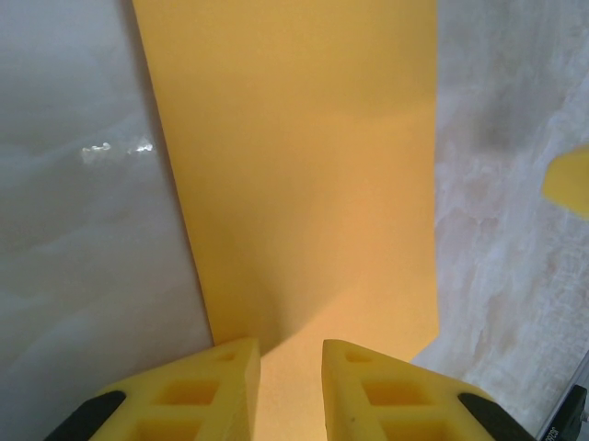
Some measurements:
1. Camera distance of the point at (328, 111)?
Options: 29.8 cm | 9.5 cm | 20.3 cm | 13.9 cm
9.5 cm
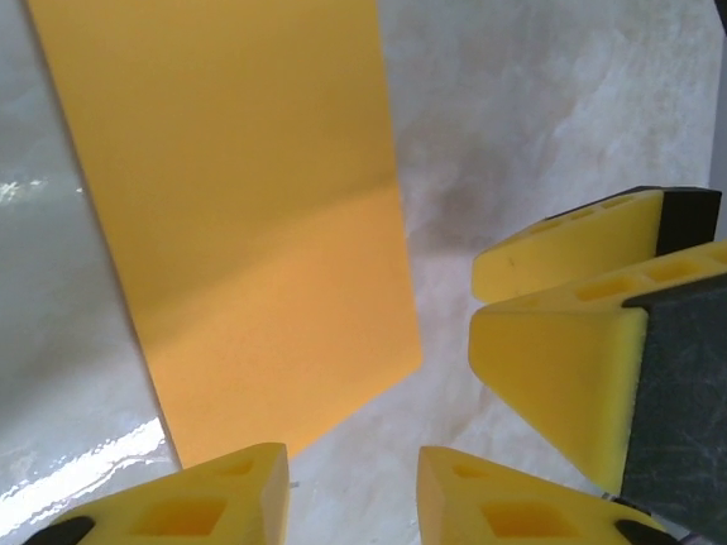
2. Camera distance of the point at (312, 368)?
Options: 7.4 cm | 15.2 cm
15.2 cm
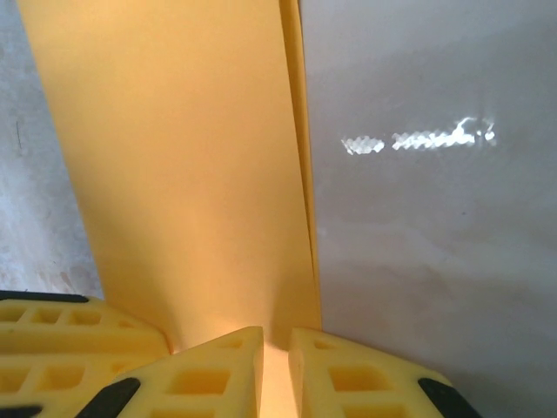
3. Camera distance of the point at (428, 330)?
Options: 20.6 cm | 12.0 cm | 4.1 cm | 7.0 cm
7.0 cm
